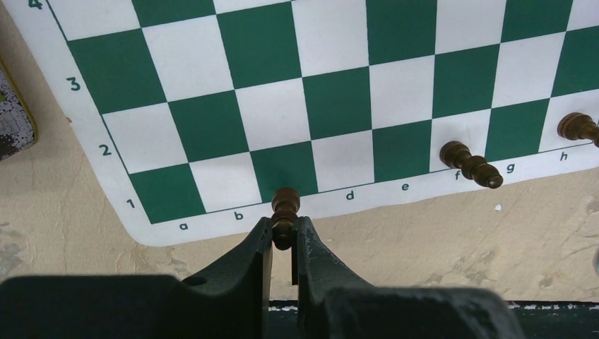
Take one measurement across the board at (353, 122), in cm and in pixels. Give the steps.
Actual size ≈ 28.9 cm
Endpoints: (72, 122), (557, 122)
Size in pixels = 557 - 72 = 485 px
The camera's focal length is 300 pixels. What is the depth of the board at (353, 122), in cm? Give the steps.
Distance = focal length · actual size / size in pixels = 300 · 28.9 / 485 = 17.9 cm
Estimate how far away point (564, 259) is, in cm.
25.2
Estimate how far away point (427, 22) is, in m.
0.157
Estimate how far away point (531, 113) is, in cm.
18.7
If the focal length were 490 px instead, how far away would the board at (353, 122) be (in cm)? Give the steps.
Distance = focal length · actual size / size in pixels = 490 · 28.9 / 485 = 29.2 cm
